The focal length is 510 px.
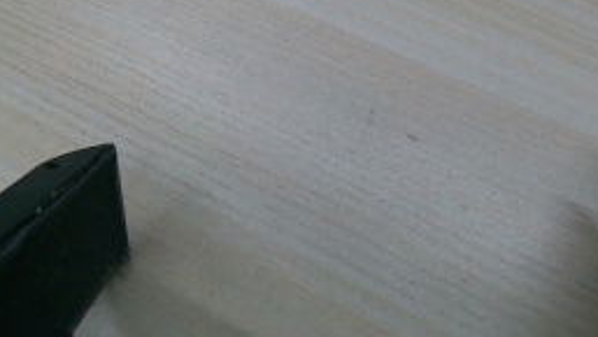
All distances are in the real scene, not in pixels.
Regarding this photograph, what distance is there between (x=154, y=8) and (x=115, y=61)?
0.017 meters

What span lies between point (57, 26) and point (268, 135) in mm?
61

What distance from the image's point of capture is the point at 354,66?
4.54 inches

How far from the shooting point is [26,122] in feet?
0.372

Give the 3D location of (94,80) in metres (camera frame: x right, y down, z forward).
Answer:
(-0.047, -0.020, 0.117)

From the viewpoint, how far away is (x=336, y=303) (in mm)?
96

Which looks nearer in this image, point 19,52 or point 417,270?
point 417,270

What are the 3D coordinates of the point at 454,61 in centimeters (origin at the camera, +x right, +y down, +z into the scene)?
(3.6, -2.5, 11.5)

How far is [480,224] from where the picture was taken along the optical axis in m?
0.100

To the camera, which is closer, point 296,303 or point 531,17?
point 296,303

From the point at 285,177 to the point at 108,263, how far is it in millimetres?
38

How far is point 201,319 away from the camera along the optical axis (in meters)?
0.096

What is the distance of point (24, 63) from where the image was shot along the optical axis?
119 mm

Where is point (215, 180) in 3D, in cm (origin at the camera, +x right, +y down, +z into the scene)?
(-1.7, 0.2, 10.6)

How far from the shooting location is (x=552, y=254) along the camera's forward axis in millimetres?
97

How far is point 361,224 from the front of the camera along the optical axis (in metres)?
0.101

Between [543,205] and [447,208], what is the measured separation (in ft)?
0.064

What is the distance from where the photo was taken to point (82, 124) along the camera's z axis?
113 mm

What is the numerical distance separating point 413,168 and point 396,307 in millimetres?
28

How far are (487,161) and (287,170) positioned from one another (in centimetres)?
4.2
